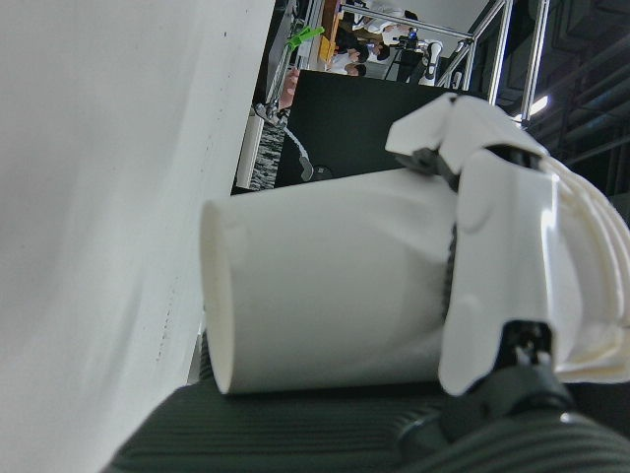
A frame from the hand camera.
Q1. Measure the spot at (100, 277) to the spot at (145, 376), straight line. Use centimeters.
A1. 15.1 centimeters

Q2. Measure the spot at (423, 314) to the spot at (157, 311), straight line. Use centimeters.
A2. 28.8 centimeters

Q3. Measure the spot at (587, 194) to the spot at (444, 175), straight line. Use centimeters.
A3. 3.2 centimeters

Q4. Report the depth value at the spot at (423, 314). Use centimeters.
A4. 10.3 centimeters

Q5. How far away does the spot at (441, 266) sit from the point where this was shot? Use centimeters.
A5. 10.2 centimeters

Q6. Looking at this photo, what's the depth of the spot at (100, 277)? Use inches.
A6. 9.2 inches

